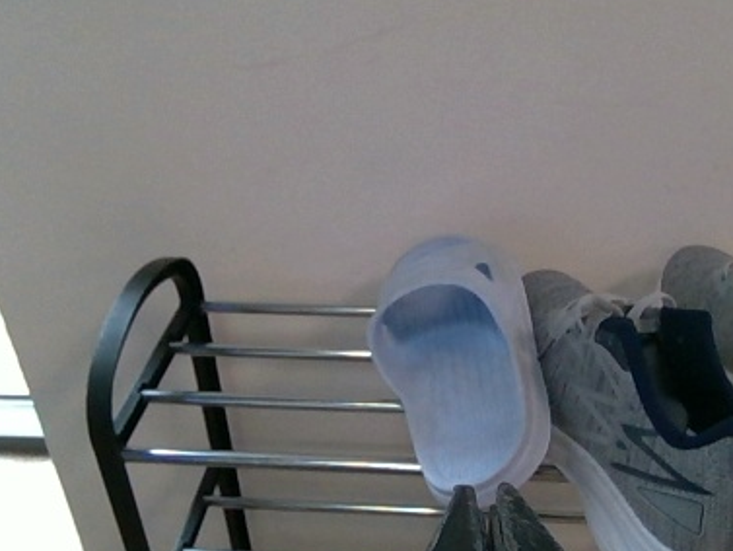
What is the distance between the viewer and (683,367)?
381 mm

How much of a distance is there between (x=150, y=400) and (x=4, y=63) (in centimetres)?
26.0

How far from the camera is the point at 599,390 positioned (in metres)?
0.38

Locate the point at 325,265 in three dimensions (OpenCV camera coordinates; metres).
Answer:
(-0.031, -0.007, 0.616)

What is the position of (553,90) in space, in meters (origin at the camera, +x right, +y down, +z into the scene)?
(0.128, -0.126, 0.532)

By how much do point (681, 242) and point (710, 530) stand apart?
0.30 m

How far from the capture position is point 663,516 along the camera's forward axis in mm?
330

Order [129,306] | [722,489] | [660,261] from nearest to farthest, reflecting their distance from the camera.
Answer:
[722,489] → [129,306] → [660,261]

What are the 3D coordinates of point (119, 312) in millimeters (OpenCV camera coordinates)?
(-148, 23, 478)

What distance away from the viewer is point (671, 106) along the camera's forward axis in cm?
52.7

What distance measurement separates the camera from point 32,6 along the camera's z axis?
545mm

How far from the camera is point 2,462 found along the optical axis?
3.982ft

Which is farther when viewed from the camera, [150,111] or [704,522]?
[150,111]

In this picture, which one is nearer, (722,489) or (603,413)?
(722,489)

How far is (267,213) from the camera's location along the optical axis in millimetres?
601

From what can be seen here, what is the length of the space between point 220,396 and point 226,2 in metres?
0.26

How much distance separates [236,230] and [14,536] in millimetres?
726

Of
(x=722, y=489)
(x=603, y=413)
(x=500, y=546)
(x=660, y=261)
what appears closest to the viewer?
(x=500, y=546)

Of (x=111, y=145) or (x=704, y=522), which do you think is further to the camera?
(x=111, y=145)

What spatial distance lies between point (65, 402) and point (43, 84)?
295mm

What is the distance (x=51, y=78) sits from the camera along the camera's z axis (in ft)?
1.87

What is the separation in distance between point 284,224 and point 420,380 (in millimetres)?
193

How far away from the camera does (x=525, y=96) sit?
1.758 ft
